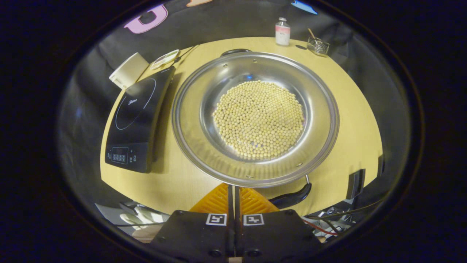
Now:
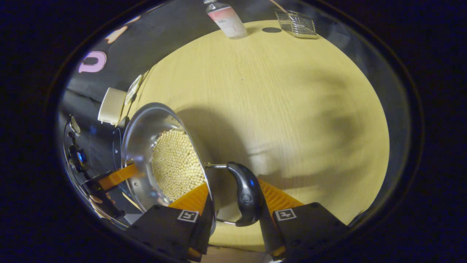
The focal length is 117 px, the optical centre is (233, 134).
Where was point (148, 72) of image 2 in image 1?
[188, 49]
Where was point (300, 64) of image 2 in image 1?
[321, 67]
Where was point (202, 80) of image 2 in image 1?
hidden
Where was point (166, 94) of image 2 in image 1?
hidden
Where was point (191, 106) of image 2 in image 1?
hidden
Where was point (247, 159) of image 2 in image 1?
hidden
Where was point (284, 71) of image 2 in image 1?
[315, 68]
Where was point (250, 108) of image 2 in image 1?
hidden
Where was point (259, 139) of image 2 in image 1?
hidden
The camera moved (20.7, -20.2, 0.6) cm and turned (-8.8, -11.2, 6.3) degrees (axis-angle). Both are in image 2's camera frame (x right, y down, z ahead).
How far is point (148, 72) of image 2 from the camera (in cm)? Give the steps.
Match in image 1: (188, 49)
Lens distortion: too large to triangulate
Depth by eye: about 38.7 cm
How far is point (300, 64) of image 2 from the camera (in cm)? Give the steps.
Match in image 1: (321, 67)
Lens distortion: too large to triangulate
Depth by eye: about 15.2 cm
